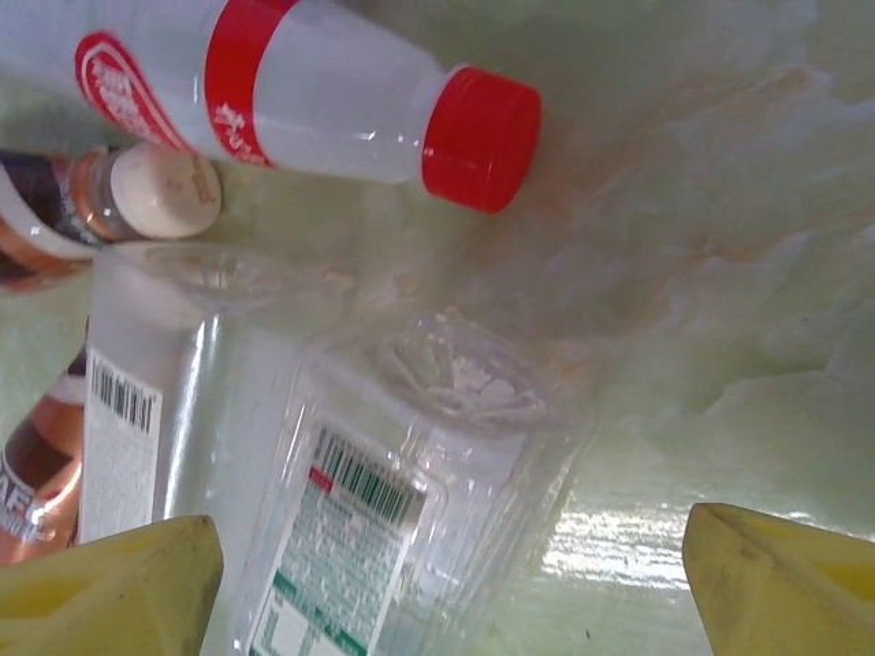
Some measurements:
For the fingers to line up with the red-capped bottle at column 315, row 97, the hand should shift 1.2 inches left.
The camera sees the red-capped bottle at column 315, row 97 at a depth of 4.8 inches.
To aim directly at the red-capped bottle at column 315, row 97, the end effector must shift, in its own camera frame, up.
